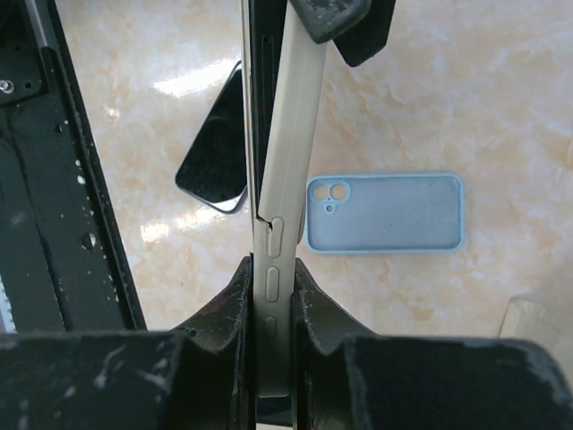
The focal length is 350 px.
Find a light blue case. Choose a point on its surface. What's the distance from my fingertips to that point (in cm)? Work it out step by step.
Where the fingertips would meet: pixel (277, 265), depth ≈ 14.9 cm
Light blue case: pixel (359, 214), depth ≈ 34.7 cm
Forward = object depth - fingertip depth = 34.7 - 14.9 = 19.8 cm
Right of the fingertips ≈ 7.6 cm
Down from the fingertips ≈ -2.4 cm
Distance = √(forward² + right² + down²) = √(19.8² + 7.6² + (-2.4)²) = 21.3 cm
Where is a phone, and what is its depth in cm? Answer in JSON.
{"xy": [211, 174], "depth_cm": 35.0}
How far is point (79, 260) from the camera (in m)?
0.367
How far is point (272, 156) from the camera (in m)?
0.093
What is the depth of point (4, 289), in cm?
37.1
